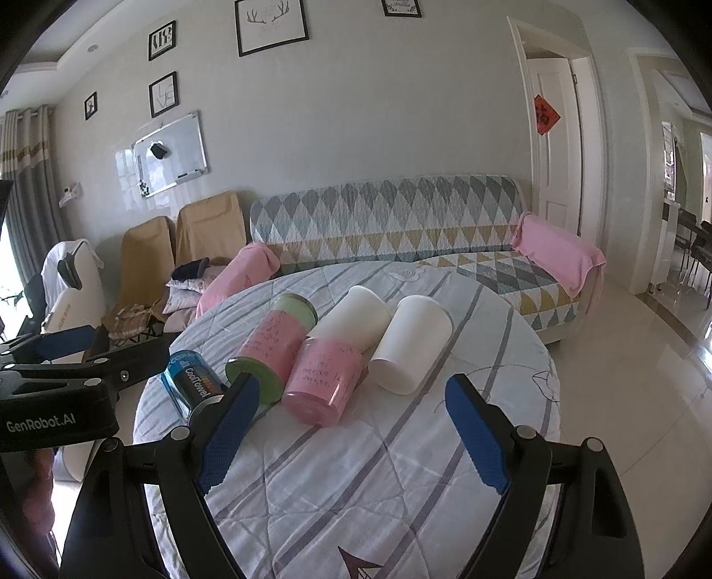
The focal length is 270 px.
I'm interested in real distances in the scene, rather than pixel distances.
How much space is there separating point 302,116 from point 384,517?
166.4 centimetres

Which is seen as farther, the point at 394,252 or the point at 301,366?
the point at 394,252

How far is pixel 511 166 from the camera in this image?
1.391m

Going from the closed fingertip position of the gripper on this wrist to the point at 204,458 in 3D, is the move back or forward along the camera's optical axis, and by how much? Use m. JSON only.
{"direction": "back", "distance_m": 0.068}

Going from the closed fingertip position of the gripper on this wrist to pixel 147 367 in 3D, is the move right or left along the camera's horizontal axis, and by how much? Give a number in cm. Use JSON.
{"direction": "left", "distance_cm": 10.1}

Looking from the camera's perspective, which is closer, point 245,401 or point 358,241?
point 245,401

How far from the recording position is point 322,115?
1.256 meters

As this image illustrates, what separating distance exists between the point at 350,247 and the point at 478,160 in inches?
38.71

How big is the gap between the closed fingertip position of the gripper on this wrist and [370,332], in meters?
0.174

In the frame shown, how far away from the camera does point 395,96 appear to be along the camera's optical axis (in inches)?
47.46

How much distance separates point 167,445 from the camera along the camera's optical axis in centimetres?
6.1

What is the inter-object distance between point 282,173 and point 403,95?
84.2 centimetres

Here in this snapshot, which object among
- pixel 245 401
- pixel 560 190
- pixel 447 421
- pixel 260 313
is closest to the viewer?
pixel 245 401

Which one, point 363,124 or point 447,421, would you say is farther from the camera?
point 363,124

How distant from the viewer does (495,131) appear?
128.3 centimetres

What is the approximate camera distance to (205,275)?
4.359 ft

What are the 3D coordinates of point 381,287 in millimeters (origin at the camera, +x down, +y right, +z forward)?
(-31, 51, 463)

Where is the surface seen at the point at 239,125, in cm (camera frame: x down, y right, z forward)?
(-104.5, -64.9, 125.0)

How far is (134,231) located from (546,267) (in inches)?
101.52

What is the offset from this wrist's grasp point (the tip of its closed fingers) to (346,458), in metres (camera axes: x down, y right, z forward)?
(0.093, -0.005, 0.078)

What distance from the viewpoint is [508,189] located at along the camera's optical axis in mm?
1315

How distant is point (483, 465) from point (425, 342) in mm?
187

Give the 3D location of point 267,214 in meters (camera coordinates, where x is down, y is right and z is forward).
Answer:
(-0.496, -0.455, 1.382)

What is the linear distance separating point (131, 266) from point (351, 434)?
2.074 metres

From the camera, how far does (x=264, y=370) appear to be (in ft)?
0.826

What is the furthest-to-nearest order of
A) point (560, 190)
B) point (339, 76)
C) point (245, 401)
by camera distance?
point (560, 190)
point (339, 76)
point (245, 401)

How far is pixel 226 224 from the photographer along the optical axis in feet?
4.738
